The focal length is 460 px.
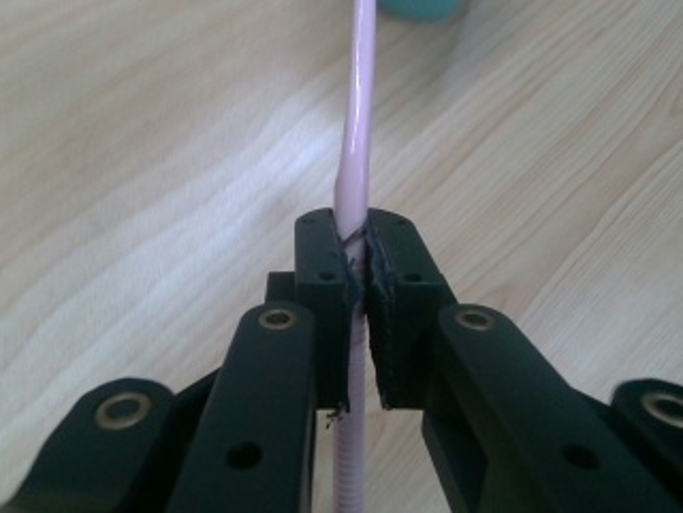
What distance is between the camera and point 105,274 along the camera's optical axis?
0.179 m

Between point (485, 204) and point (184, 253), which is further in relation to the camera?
point (485, 204)

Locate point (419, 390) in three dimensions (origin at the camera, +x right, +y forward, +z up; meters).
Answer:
(0.014, 0.086, -0.024)

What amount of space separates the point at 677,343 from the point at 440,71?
171 mm

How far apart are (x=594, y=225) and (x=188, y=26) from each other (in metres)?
0.212

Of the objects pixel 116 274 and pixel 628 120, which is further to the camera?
pixel 628 120

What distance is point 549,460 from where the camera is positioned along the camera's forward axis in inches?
2.05

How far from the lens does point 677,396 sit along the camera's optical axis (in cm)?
6.4

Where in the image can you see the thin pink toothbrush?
[357,161]

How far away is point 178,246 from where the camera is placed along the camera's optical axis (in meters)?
0.186

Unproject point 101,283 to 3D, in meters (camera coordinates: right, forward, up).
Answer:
(-0.095, 0.178, -0.011)

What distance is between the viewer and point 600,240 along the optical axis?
227 millimetres

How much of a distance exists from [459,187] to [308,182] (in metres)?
0.071

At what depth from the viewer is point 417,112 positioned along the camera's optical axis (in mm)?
221

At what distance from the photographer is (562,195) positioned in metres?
0.228

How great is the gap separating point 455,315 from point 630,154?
0.705 ft

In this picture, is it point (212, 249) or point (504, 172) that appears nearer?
point (212, 249)

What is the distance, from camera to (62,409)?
0.546 ft
